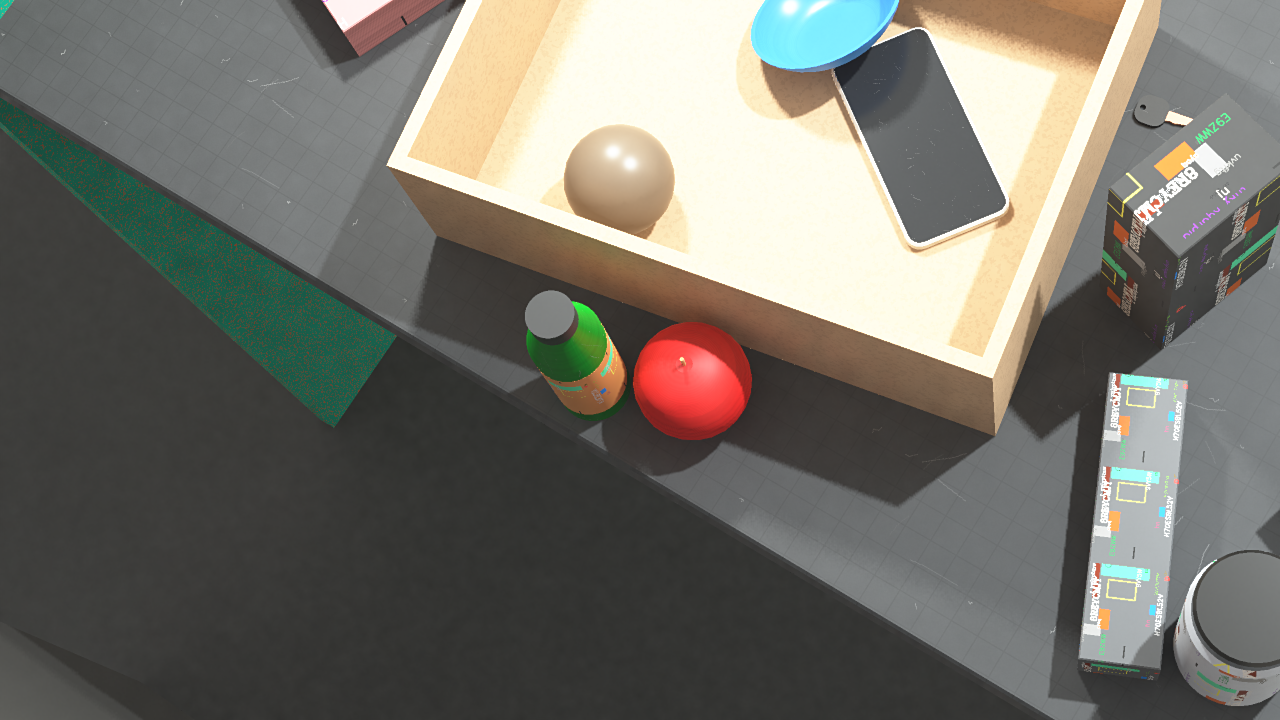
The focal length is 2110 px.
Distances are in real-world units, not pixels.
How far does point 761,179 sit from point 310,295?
0.884m

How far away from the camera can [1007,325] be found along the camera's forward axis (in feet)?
4.003

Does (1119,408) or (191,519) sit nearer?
(1119,408)

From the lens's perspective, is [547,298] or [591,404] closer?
[547,298]

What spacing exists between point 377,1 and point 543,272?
0.226 meters

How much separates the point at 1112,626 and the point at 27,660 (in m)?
1.021

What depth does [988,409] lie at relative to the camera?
1.274 meters

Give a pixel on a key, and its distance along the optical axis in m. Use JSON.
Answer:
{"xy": [1157, 113], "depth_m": 1.369}

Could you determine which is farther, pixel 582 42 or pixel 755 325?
pixel 582 42

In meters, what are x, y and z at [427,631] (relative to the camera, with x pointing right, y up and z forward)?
(-0.231, -0.295, 2.291)

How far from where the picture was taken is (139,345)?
96.80 inches

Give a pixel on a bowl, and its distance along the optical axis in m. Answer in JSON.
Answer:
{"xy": [818, 31], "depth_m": 1.419}

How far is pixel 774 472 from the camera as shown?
1341 millimetres

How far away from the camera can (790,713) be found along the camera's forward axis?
86.44 inches

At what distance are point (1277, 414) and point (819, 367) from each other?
0.928 feet

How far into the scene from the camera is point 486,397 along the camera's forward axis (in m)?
2.364

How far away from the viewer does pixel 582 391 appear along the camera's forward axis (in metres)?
1.313

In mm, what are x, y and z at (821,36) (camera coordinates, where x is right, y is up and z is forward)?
(122, 217, 1414)

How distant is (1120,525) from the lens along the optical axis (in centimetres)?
125.4
